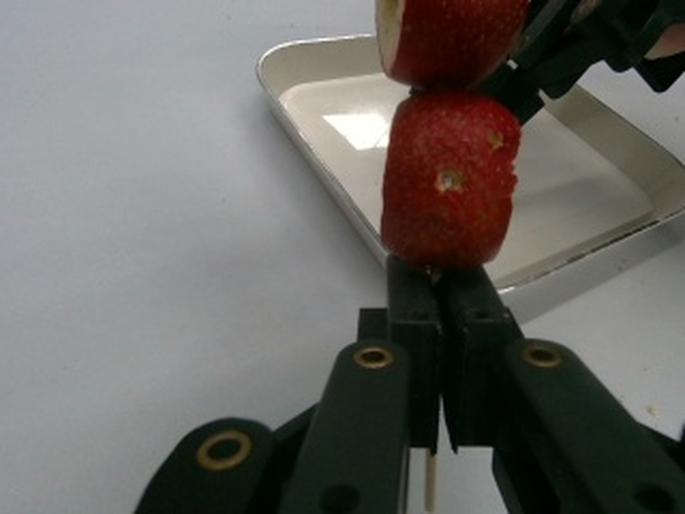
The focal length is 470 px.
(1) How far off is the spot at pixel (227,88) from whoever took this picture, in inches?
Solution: It's roughly 8 in from the lens.
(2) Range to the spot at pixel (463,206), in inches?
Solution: Looks like 3 in.
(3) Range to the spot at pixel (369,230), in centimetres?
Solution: Depth: 14 cm.
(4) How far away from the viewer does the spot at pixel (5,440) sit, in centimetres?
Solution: The camera is 11 cm from the spot at pixel (5,440).
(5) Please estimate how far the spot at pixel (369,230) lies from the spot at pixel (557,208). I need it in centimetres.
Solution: Roughly 9 cm in a straight line.
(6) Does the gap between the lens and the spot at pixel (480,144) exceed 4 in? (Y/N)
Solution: N
